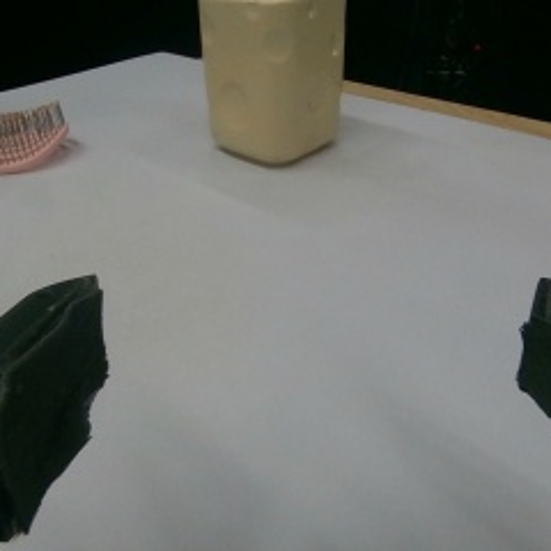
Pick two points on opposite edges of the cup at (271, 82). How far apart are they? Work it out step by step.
Physical size ~ 9.7 cm
Edge pixels: (205, 82), (340, 82)
Size in the image = 340 - 205 = 135 px
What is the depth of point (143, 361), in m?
0.215
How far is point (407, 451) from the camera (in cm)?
17.4
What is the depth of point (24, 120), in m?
0.399
